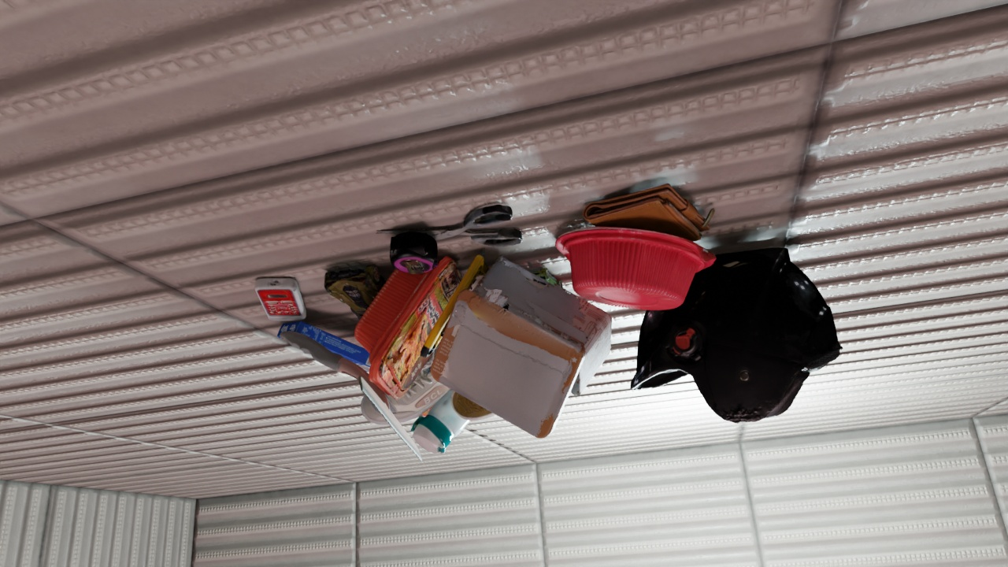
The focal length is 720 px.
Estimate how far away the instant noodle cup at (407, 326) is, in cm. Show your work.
Edge pixels: (448, 256), (384, 392)
Physical size across the line of sight ≈ 20.1 cm
Size in pixels = √((448 − 384)² + (392 − 256)²) = 150 px
Depth = focal length × physical size ÷ size in pixels = 720 × 20.1 ÷ 150 = 96.5 cm
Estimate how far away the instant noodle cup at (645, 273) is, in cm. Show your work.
Edge pixels: (556, 241), (712, 264)
Physical size across the line of sight ≈ 19.3 cm
Size in pixels = √((712 − 556)² + (264 − 241)²) = 158 px
Depth = focal length × physical size ÷ size in pixels = 720 × 19.3 ÷ 158 = 87.9 cm
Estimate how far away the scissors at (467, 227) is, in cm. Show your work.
Edge pixels: (377, 231), (521, 231)
Physical size across the line of sight ≈ 17.2 cm
Size in pixels = 521 − 377 = 144 px
Depth = focal length × physical size ÷ size in pixels = 720 × 17.2 ÷ 144 = 86.0 cm
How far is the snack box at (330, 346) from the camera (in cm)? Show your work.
Edge pixels: (280, 326), (368, 357)
Physical size across the line of sight ≈ 14.7 cm
Size in pixels = √((368 − 280)² + (357 − 326)²) = 93 px
Depth = focal length × physical size ÷ size in pixels = 720 × 14.7 ÷ 93 = 113.8 cm
